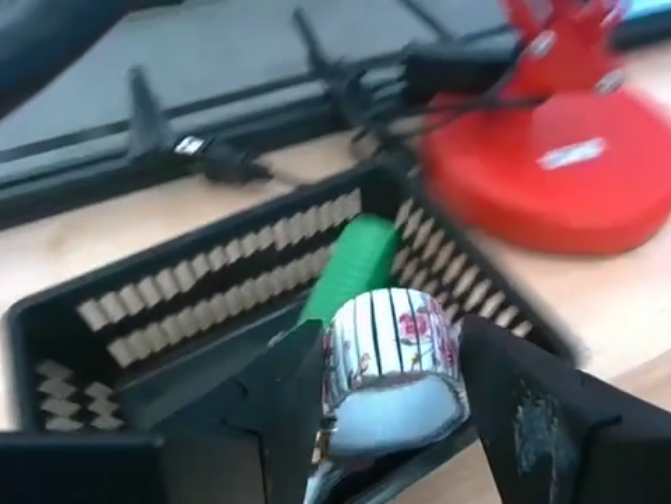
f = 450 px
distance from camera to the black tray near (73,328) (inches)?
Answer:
6.5in.
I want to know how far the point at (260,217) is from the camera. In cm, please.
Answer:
18.0cm.
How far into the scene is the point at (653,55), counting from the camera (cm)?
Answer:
34.2cm.
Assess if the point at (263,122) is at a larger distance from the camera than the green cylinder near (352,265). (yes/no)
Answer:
Yes.
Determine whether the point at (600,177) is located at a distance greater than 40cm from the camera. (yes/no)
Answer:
No.
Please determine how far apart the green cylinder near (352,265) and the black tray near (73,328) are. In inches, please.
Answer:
4.1in.
